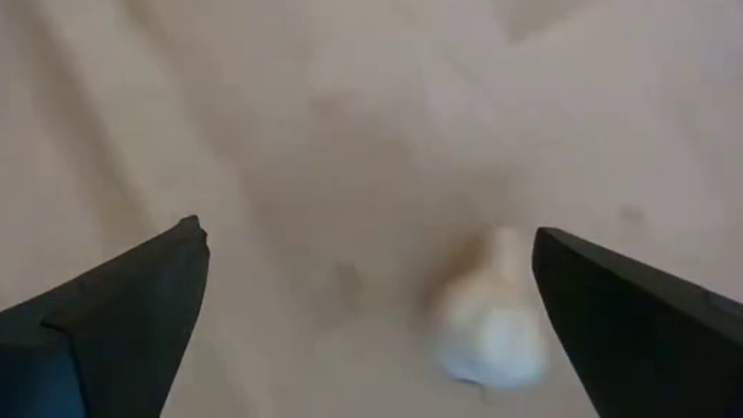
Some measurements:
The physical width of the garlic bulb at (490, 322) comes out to 1.8 inches.
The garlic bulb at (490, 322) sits 6.9 inches from the camera.
